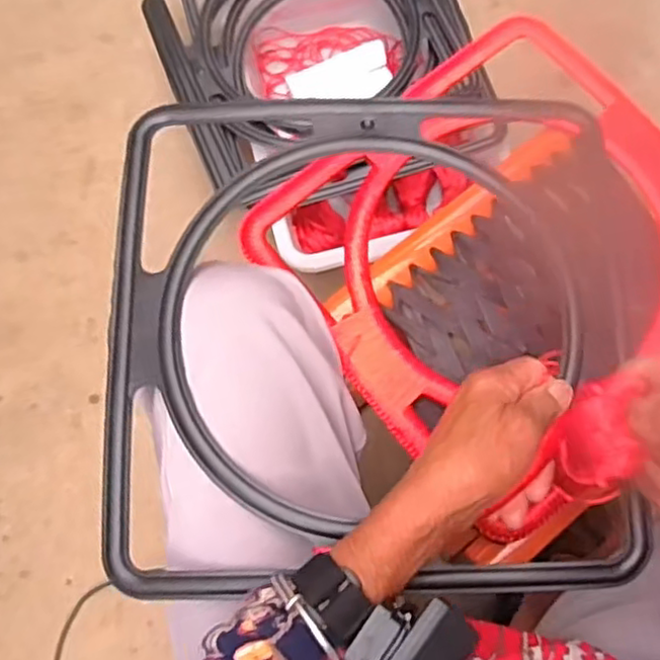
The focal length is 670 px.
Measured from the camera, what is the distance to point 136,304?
43.8 cm

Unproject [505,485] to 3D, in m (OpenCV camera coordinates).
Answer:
(0.092, 0.081, 0.340)

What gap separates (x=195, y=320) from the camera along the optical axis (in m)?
0.431

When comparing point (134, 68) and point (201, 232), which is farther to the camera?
point (134, 68)

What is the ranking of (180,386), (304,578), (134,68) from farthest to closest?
(134,68) > (180,386) > (304,578)

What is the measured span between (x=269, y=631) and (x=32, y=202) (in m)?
0.803

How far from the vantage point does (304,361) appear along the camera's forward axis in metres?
0.450

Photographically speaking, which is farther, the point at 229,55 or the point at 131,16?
the point at 131,16

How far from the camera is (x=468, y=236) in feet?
1.815

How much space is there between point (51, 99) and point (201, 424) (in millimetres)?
759

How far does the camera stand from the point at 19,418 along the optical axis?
2.823ft

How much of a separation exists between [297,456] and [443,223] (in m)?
0.237

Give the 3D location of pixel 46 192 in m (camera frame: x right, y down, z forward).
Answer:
(-0.379, -0.182, 0.964)

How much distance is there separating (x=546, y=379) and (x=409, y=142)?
0.626 feet

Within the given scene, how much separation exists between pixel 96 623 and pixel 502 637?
52.7cm

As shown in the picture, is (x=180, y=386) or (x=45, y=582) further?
(x=45, y=582)

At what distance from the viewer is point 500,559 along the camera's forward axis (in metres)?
0.462

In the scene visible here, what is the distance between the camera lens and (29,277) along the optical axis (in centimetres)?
92.2

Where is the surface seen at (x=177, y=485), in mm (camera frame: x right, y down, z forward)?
(-96, 100, 436)

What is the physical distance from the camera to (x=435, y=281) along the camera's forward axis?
54.1 cm

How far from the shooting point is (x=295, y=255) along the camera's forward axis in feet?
2.637

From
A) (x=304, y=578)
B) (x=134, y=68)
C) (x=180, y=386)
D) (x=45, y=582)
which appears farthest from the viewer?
(x=134, y=68)

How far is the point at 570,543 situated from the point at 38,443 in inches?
25.06
